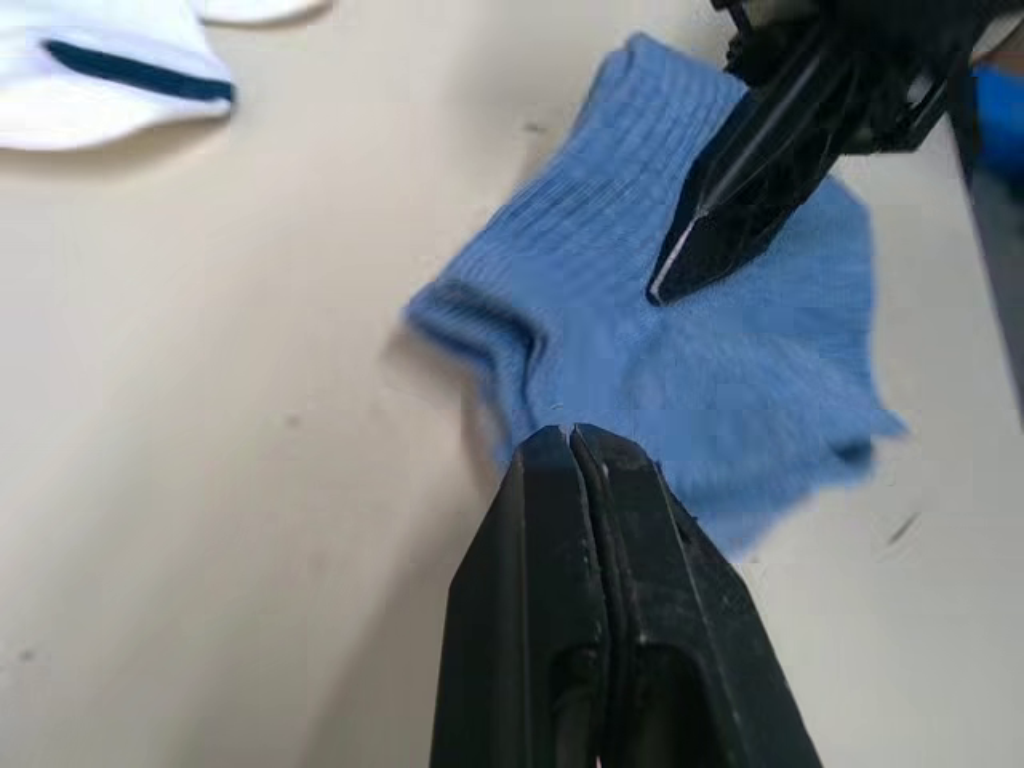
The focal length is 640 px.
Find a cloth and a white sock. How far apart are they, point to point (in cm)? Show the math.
Cloth: pixel (741, 384), depth ≈ 14.1 cm
White sock: pixel (93, 71), depth ≈ 15.3 cm
Offset in the image plane ≈ 17.1 cm
Depth offset = 15.3 − 14.1 = 1.2 cm
Distance = √(offset in the image plane² + depth offset²) = √(17.1² + 1.2²) = 17.1 cm
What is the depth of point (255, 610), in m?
0.107
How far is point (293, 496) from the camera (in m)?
0.118
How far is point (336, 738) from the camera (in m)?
0.099
